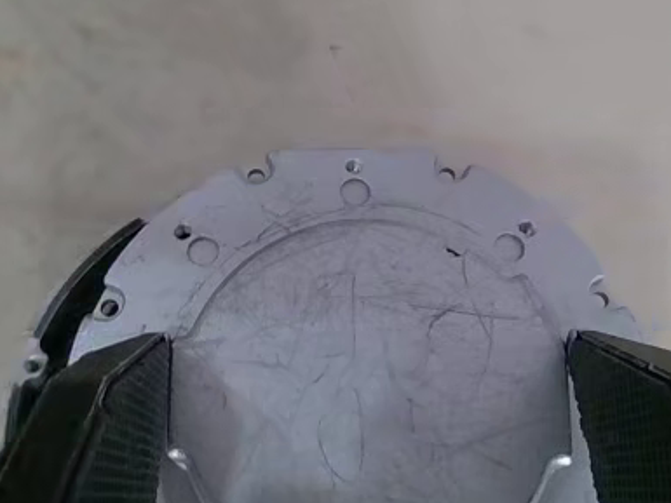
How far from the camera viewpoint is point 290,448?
0.082 meters

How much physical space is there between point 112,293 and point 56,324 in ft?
0.039

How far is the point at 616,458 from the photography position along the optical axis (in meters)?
0.074

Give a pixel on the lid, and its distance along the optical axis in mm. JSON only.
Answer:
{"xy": [363, 439], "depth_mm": 84}

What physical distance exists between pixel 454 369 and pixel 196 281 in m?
0.036

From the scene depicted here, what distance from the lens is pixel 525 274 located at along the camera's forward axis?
95 millimetres

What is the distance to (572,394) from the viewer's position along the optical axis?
89mm

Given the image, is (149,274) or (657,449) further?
(149,274)

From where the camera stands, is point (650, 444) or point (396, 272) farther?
point (396, 272)

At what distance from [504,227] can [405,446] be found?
0.034 m

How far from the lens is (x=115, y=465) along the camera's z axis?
0.060 metres

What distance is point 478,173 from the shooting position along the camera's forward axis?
102 mm

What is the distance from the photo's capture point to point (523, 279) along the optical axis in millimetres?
94

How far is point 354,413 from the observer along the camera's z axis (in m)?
0.085

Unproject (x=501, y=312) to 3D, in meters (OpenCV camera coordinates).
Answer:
(0.022, 0.008, 0.092)

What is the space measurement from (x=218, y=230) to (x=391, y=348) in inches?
1.12

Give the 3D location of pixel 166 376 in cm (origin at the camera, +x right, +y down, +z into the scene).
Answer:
(-2.1, 1.6, 8.4)
